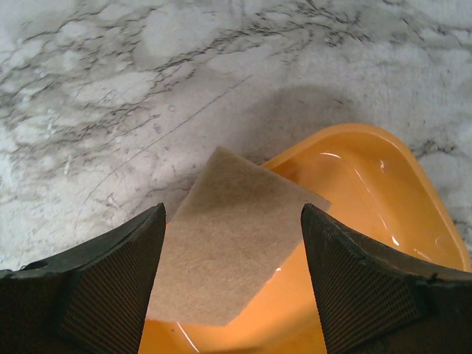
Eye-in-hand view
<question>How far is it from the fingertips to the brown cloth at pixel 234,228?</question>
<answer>approximately 5 cm</answer>
